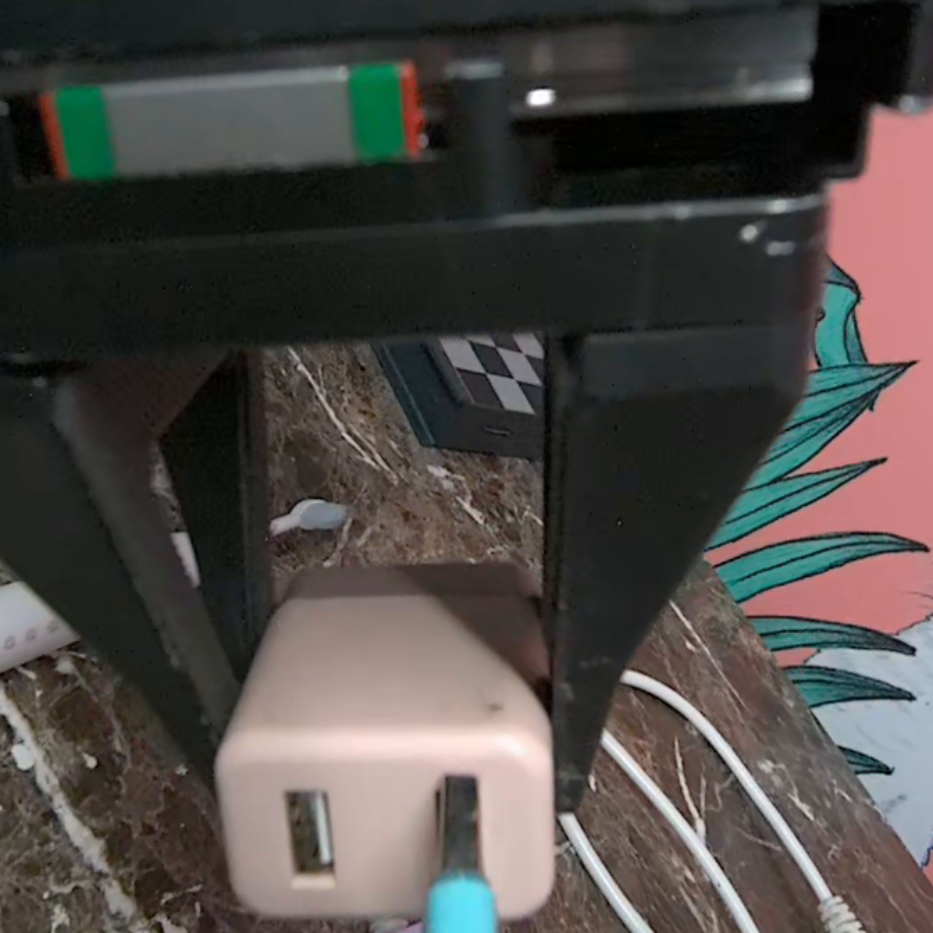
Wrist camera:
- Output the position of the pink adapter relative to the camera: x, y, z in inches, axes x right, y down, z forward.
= (-0.3, 1.6, 4.3)
